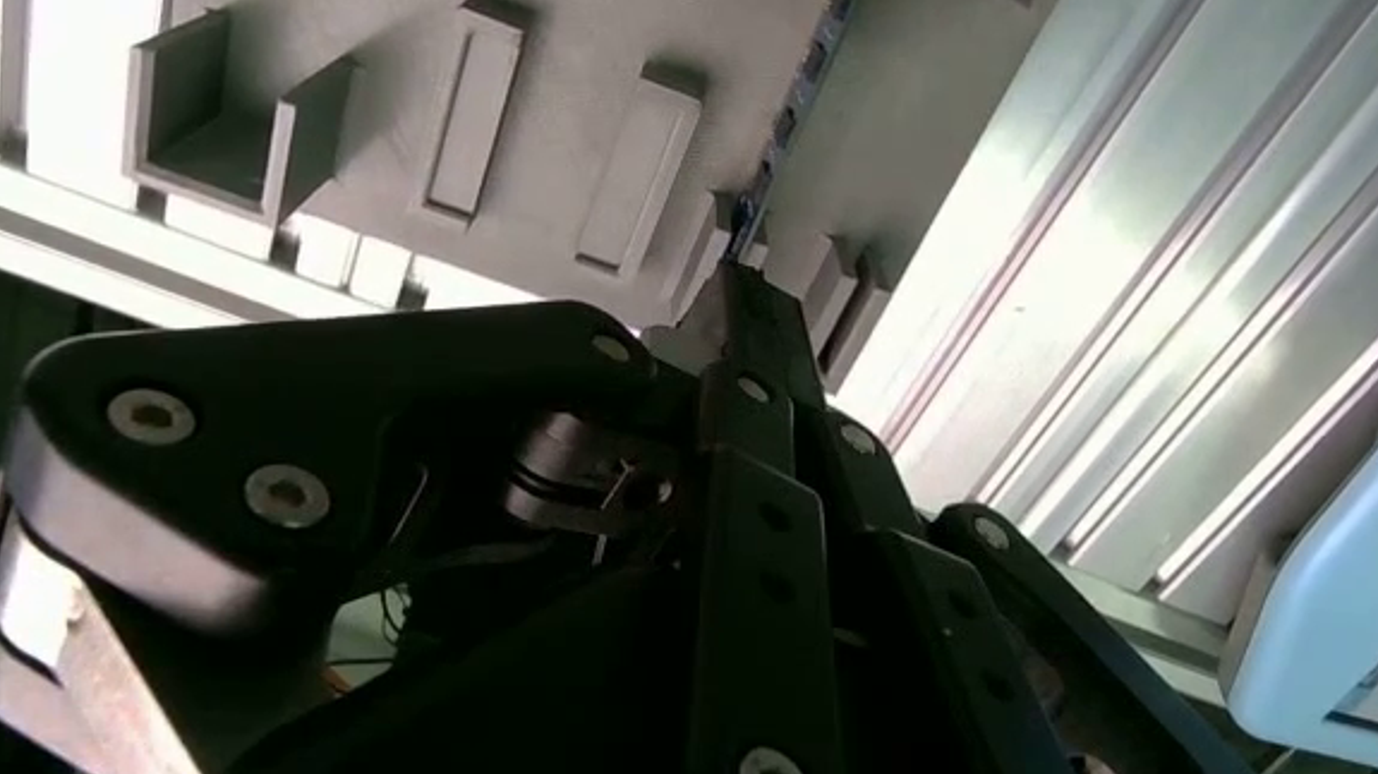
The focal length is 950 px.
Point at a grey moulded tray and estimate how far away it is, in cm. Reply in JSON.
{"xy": [245, 159], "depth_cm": 24.3}
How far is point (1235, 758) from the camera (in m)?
0.094
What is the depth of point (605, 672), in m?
0.077
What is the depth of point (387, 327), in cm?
9.9
